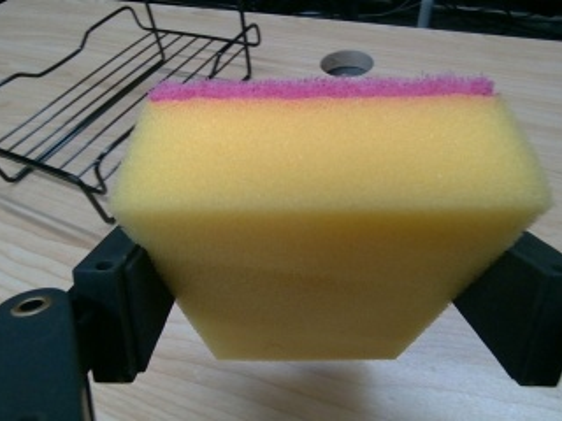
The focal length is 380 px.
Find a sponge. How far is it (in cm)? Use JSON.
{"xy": [324, 197], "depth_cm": 5.3}
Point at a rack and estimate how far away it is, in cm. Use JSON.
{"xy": [62, 135], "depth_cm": 32.7}
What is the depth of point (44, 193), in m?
0.29
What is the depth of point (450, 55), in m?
0.35
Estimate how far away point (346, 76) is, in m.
0.36
